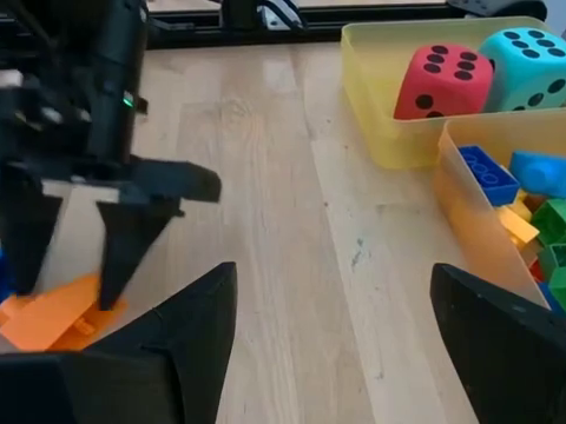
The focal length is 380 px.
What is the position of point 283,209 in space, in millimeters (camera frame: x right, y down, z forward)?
(1, -3, 351)

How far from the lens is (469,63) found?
0.359 m

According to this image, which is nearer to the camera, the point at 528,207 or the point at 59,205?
the point at 59,205

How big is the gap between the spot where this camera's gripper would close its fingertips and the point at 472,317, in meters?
0.037

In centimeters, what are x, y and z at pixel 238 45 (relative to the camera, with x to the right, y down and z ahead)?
(-6.1, -23.1, 53.5)

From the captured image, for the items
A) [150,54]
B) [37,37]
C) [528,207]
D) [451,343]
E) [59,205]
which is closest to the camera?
[451,343]

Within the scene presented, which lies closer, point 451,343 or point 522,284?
point 451,343

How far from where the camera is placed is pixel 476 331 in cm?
8.2

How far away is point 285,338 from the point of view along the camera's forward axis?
275 mm

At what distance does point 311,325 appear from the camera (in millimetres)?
281

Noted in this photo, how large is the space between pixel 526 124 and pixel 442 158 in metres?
0.088

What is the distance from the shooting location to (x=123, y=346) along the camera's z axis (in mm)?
63

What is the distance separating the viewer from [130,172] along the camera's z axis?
22.1 centimetres

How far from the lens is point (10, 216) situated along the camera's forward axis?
0.828 ft

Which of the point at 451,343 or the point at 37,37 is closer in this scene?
the point at 451,343

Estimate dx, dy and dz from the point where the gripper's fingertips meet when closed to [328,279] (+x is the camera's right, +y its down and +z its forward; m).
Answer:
(0.021, 0.035, 0.197)

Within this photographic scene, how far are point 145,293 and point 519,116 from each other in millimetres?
350

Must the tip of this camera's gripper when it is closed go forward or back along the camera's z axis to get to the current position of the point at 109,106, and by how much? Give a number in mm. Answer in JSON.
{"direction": "forward", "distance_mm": 112}

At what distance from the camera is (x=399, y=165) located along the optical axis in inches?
14.85

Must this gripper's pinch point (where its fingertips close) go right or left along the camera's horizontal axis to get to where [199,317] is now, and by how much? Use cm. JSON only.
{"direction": "left", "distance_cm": 3.2}

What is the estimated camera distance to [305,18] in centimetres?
55.2

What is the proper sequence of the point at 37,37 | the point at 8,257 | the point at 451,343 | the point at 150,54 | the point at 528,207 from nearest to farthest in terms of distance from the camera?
the point at 451,343, the point at 37,37, the point at 8,257, the point at 528,207, the point at 150,54

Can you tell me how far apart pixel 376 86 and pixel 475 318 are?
0.424m

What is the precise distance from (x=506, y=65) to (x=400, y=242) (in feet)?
0.710

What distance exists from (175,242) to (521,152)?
317mm

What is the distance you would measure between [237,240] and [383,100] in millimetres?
249

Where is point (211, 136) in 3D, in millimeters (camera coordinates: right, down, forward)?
(-76, -82, 416)
